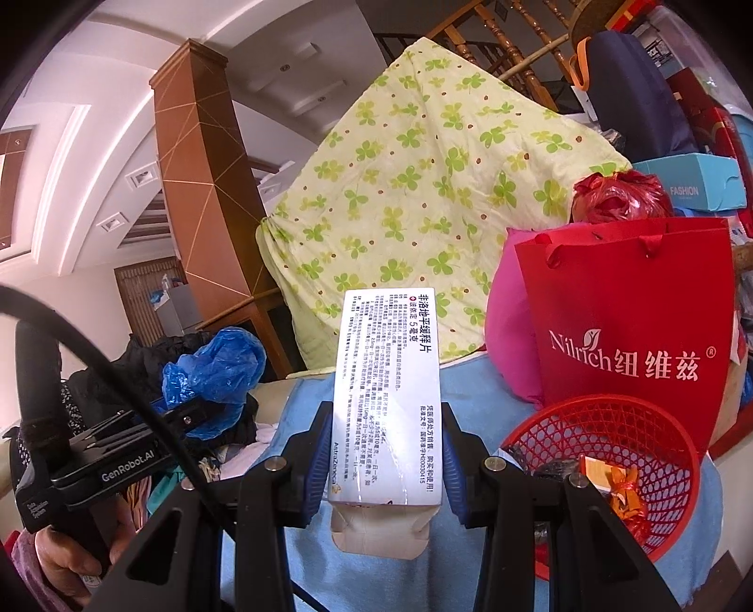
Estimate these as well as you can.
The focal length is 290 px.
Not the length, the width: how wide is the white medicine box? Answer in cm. around 4.2 centimeters
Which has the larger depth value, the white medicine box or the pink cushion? the pink cushion
